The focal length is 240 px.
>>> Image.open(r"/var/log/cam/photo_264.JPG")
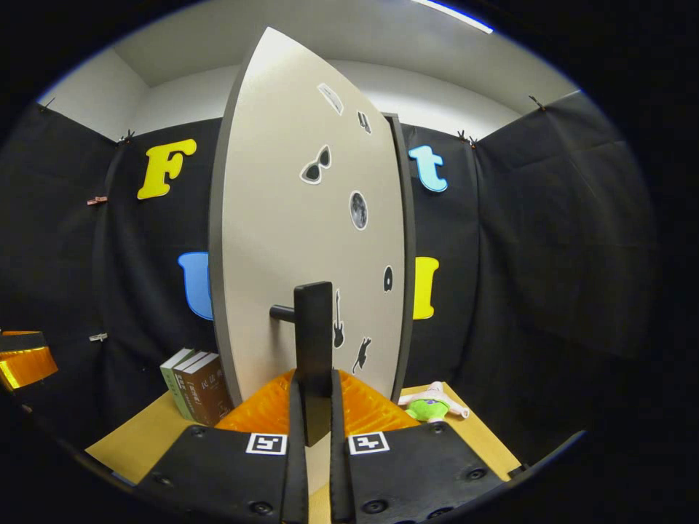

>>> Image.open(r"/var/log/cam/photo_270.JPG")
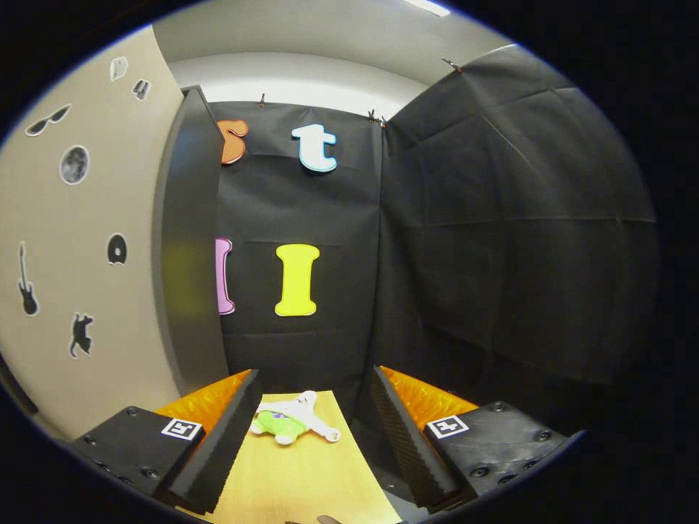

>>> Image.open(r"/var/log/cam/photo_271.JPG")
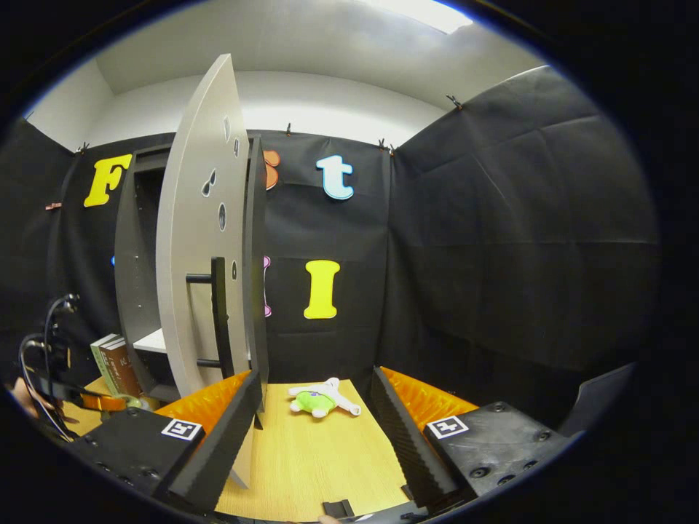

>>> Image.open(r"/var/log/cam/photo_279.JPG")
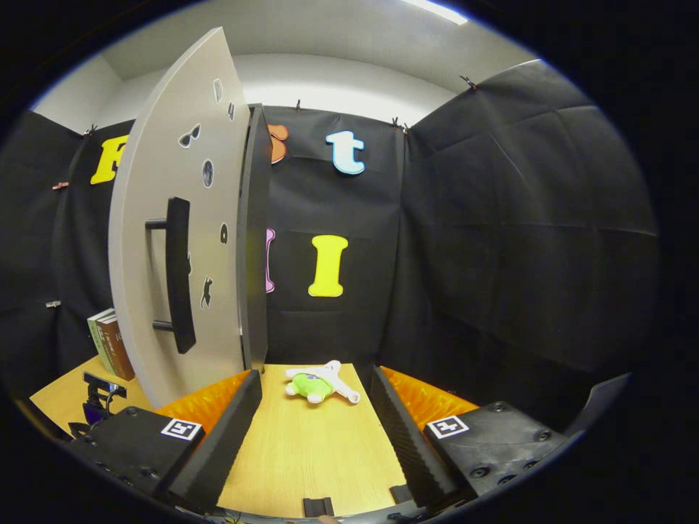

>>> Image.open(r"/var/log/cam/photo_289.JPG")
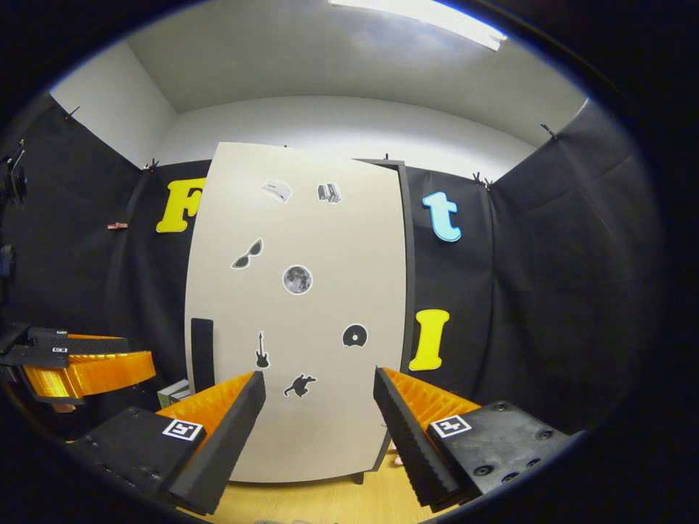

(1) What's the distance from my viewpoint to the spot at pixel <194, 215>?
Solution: 82.0 centimeters
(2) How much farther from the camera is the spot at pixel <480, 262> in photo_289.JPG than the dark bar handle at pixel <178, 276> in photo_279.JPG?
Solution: 83.5 centimeters
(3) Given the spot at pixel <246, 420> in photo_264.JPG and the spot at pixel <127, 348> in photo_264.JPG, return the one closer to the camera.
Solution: the spot at pixel <246, 420> in photo_264.JPG
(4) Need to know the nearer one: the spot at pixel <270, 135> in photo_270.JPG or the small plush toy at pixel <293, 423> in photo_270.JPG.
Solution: the small plush toy at pixel <293, 423> in photo_270.JPG
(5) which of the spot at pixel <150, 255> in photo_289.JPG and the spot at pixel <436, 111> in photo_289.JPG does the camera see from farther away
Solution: the spot at pixel <436, 111> in photo_289.JPG
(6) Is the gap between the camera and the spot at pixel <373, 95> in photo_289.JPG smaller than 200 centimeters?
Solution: yes
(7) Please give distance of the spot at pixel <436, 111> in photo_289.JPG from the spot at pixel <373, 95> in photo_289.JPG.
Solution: 50.7 centimeters
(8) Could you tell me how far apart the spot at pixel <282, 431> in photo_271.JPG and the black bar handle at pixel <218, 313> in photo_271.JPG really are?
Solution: 60.1 centimeters
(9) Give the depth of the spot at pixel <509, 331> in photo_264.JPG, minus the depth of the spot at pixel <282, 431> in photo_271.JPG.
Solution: 12.0 centimeters
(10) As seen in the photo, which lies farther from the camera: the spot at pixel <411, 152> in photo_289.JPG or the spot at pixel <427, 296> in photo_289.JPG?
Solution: the spot at pixel <411, 152> in photo_289.JPG
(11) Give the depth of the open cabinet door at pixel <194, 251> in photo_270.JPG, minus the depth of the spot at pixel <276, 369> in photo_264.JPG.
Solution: 24.6 centimeters
